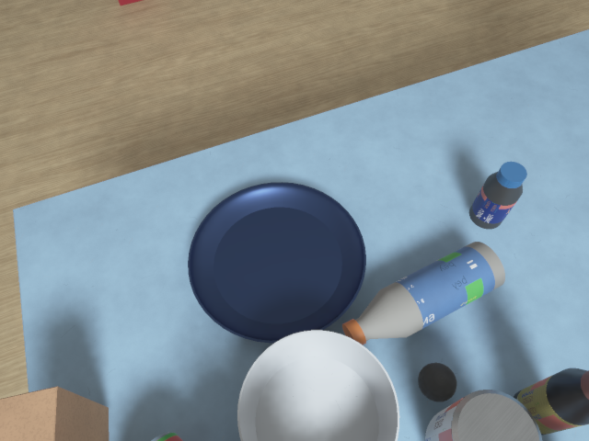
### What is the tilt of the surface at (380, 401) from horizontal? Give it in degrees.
81°.

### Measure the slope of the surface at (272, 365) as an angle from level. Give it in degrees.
82°.

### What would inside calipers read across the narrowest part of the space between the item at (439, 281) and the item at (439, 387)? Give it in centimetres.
3 cm.

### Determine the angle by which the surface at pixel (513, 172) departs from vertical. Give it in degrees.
90°.

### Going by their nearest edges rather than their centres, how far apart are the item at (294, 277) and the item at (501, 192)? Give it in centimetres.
15 cm.

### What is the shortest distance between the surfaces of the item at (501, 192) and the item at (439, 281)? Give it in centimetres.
5 cm.

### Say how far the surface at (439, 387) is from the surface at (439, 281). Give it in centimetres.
11 cm.

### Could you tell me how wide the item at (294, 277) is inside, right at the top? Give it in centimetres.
22 cm.

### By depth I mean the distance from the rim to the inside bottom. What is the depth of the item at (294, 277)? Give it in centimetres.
2 cm.

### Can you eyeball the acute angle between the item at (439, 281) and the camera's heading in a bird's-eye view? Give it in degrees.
65°.

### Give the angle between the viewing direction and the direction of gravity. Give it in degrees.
31°.

